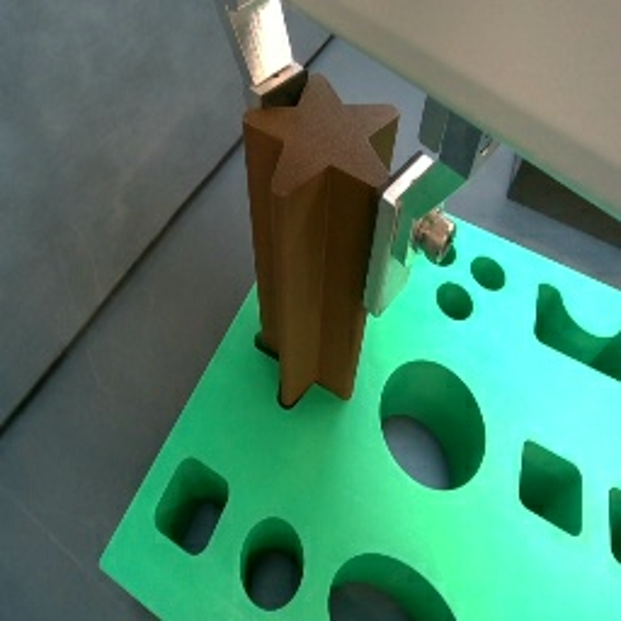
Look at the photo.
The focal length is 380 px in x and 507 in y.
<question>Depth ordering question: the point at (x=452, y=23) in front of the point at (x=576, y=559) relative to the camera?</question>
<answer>Yes.</answer>
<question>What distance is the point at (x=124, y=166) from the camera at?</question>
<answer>279 mm.</answer>
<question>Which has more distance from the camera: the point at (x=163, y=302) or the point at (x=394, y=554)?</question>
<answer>The point at (x=163, y=302).</answer>
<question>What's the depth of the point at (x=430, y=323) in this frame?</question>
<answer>212 mm.</answer>
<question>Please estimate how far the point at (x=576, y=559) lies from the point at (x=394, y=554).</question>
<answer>77 mm.</answer>
